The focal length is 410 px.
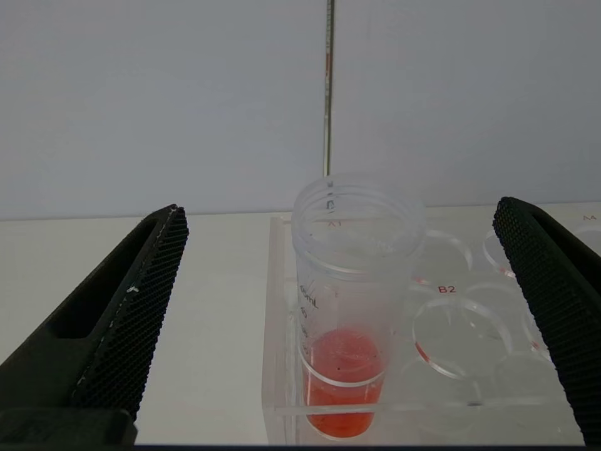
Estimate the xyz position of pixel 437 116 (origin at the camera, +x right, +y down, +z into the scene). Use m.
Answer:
(0.084, -0.067, 0.247)

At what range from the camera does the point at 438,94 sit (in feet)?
0.783

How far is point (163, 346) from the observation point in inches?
8.20

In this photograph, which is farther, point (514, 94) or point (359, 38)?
point (514, 94)

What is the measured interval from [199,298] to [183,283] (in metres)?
0.016

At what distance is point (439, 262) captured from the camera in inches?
9.13

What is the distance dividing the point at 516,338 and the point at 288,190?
164mm

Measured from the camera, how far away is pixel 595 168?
0.276 metres

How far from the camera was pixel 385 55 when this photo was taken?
223 mm

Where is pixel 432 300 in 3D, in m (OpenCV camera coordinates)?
(0.067, 0.038, 0.203)

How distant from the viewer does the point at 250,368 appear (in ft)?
0.647

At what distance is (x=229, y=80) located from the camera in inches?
9.10

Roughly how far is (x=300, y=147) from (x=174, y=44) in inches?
3.60

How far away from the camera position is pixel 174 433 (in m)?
0.174

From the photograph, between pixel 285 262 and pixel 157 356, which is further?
pixel 285 262

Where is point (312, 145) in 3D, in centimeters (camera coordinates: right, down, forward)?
(0.8, -5.1, 25.8)

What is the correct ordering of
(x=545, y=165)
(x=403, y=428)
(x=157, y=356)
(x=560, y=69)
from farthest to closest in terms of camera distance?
(x=545, y=165), (x=560, y=69), (x=157, y=356), (x=403, y=428)

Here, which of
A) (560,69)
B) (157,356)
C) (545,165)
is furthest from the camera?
(545,165)

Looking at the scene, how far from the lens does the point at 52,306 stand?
0.753 ft

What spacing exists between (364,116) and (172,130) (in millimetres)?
117

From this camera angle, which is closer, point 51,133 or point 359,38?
point 359,38

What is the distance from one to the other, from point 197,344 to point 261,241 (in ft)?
0.273

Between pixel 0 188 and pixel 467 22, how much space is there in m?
0.306
